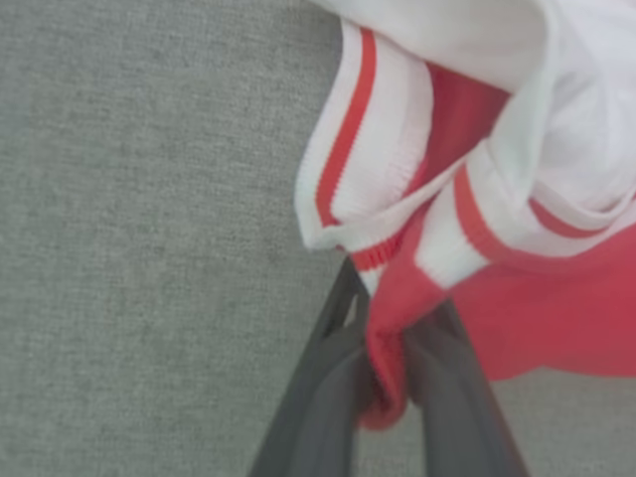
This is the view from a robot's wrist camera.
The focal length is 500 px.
I'd like the distance from the camera to the surface at x=132, y=471.
Options: 52 mm | 146 mm | 87 mm
146 mm

Give me the range from the camera to the surface at x=101, y=52.
Options: 158 mm | 332 mm
158 mm

What distance separates the surface at x=261, y=331 from the camera?
Options: 18 mm | 75 mm | 151 mm | 37 mm
151 mm

Guess how far the surface at x=2, y=246 is from the lens.
Options: 306 mm | 149 mm
149 mm

Estimate, in the real 3D scene, the distance from the surface at x=132, y=471 to the surface at x=108, y=281.
Options: 52 mm | 105 mm | 210 mm
52 mm

How far away does the surface at x=215, y=24 sit from the point where this was shot?
Options: 313 mm | 161 mm | 609 mm
161 mm

